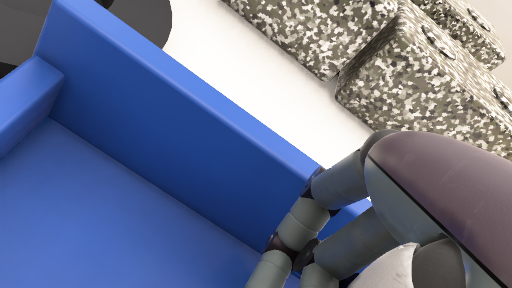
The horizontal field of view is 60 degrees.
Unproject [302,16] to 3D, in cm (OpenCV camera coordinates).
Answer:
(4.7, -12.8, 44.5)

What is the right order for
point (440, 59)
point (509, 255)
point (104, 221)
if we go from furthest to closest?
point (440, 59) > point (104, 221) > point (509, 255)

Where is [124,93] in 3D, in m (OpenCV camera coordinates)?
(-0.064, -0.025, 0.216)

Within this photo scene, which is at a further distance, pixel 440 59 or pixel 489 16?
pixel 489 16

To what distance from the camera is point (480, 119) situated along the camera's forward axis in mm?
444

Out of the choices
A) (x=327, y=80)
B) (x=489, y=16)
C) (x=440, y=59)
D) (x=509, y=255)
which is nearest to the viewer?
(x=509, y=255)

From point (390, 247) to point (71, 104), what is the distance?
17.0cm

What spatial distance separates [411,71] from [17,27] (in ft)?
1.117

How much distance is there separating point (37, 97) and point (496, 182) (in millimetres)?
189

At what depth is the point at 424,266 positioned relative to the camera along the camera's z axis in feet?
0.261

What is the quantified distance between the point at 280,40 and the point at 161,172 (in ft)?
0.877

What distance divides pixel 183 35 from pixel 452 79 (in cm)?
26.0

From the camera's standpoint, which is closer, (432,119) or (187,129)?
(187,129)

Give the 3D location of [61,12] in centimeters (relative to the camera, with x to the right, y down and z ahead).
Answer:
(-8.6, -5.8, 19.6)

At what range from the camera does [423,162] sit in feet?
0.327

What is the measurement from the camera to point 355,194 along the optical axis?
150 millimetres

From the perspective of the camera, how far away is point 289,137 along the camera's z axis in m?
0.391

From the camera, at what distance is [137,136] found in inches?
9.10

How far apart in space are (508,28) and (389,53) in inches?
67.18

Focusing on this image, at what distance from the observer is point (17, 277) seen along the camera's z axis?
0.609 feet

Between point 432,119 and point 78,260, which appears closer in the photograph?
point 78,260

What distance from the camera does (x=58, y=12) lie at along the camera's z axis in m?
0.196

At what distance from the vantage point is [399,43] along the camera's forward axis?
0.421 metres
